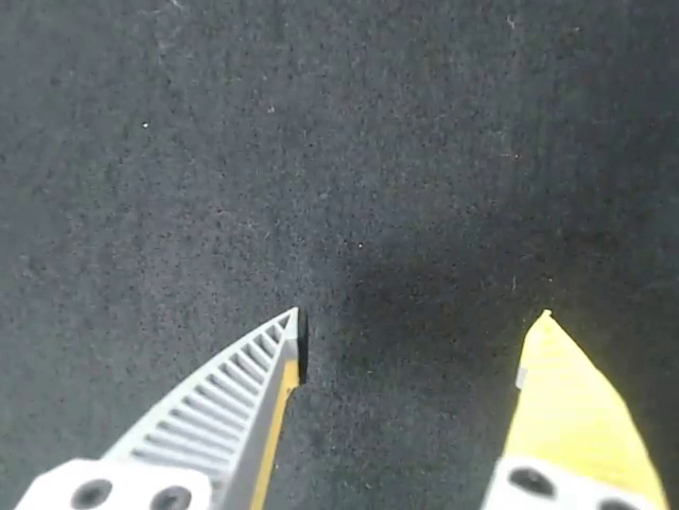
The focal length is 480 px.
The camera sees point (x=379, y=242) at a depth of 14.4 centimeters.
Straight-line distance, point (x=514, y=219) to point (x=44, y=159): 14.6 centimeters.
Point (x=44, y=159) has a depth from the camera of 15.3 centimeters.
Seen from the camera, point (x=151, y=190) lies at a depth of 15.0 centimeters.
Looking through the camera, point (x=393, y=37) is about 14.1 centimeters away.
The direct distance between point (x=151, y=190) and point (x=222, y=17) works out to 5.6 centimeters.
